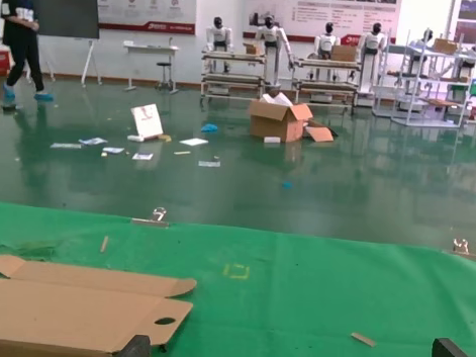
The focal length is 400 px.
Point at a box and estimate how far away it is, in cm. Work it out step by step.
Location: (271, 119)
Edges: (251, 119), (302, 124)
Size in pixels = √((302 - 251)² + (124 - 119)²) = 51 px
Real size ≈ 57.4 cm
Distance = focal length · real size / size in pixels = 400 · 57.4 / 51 = 450.2 cm
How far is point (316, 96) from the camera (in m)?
5.72
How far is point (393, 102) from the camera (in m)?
5.58
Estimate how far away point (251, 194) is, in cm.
304.4
